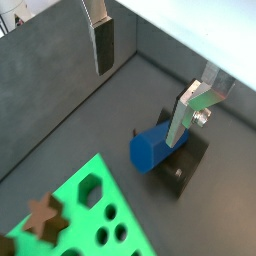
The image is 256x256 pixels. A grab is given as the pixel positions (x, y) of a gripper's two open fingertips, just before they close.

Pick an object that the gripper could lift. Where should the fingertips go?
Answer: [[36, 249], [62, 191]]

